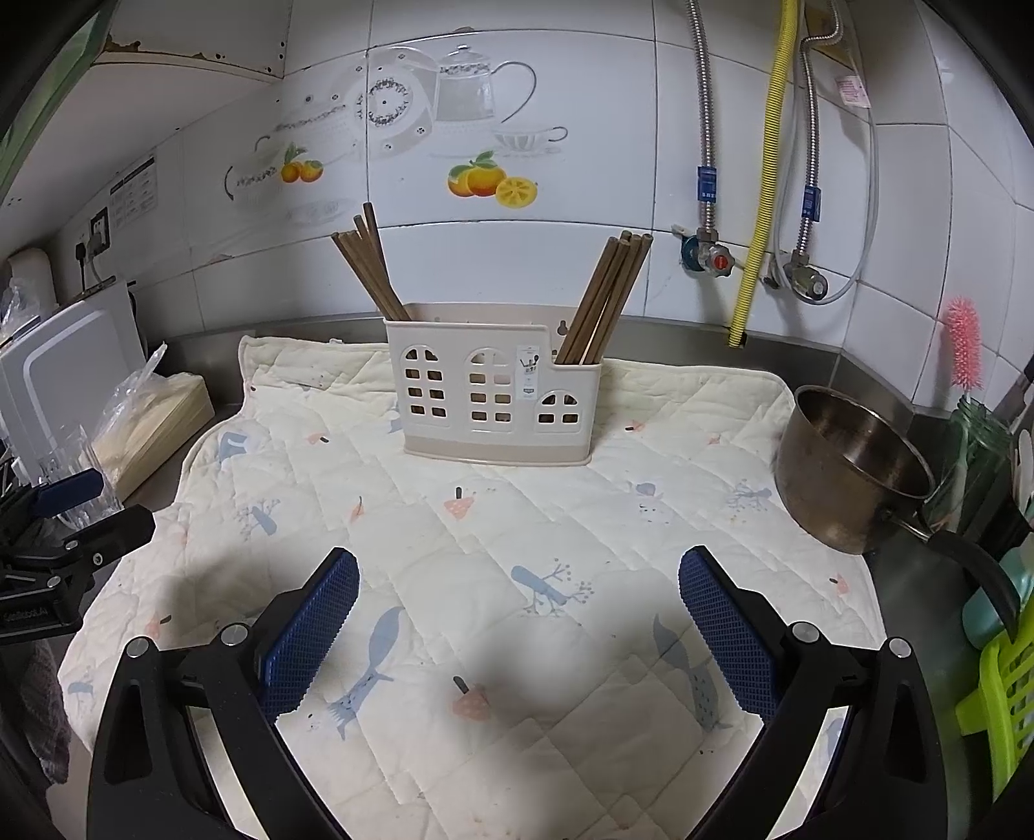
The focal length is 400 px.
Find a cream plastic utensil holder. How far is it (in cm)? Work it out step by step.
Location: (479, 383)
Opposite edges: (395, 382), (598, 386)
Apparent size = √((598 - 395)² + (386 - 382)²) = 203 px
True size ≈ 18.7 cm
Distance = focal length × true size / apparent size = 400 × 18.7 / 203 = 36.8 cm
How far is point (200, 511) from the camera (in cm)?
30.9
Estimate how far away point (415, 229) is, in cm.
40.8
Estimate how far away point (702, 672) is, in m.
0.203
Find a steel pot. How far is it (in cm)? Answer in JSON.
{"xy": [852, 483], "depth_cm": 23.7}
